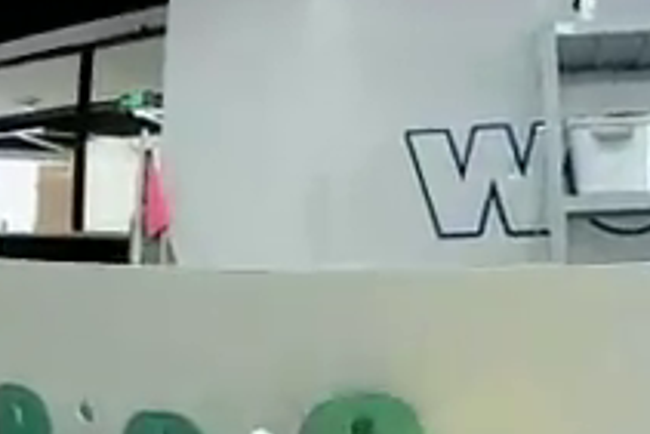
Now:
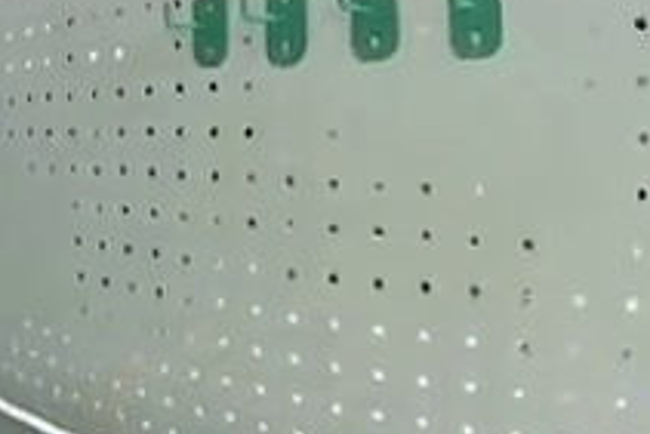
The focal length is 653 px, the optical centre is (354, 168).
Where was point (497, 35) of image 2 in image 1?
out of view
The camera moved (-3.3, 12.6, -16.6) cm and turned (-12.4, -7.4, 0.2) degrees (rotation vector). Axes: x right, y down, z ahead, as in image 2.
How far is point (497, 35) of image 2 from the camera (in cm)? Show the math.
Same point in image 1: out of view, so can't triangulate
Depth by eye ≈ 29.8 cm
